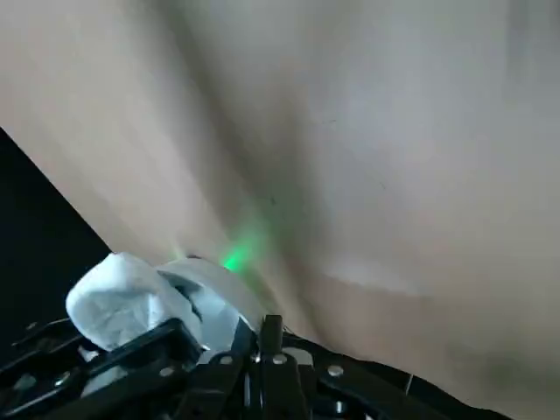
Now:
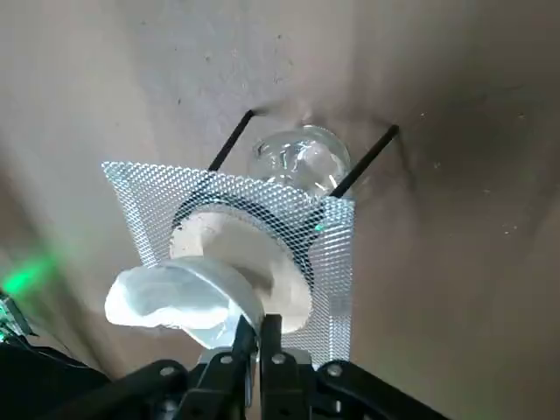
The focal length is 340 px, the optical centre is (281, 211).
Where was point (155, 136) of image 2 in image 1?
[511, 28]
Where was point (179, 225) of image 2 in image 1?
out of view
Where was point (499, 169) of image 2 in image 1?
out of view
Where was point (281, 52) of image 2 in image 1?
out of view
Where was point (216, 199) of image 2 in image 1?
out of view
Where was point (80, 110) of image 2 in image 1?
[390, 32]
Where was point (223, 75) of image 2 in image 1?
out of view
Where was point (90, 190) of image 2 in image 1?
[372, 134]
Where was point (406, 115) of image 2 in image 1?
out of view
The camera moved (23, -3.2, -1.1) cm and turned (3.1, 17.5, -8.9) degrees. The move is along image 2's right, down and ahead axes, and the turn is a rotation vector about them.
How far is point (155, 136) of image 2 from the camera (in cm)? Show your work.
Same point in image 1: (511, 28)
Lens distortion: small
Corrected for the turn = (511, 28) rotated by (-3.1, -17.5, 8.9) degrees = (398, 99)
Disparity in x = 398 - 155 = 243 px
Pixels from centre = 398 - 281 = 117 px
Depth = (focal length * move right - pixels from centre * move ahead) / disparity = (340 * 23 - 117 * (-1.1)) / 243 = (7820 - (-128.7)) / 243 = 7948.7 / 243 = 32.7 cm
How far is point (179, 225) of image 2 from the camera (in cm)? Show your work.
Same point in image 1: out of view, so can't triangulate
Depth: about 16.5 cm
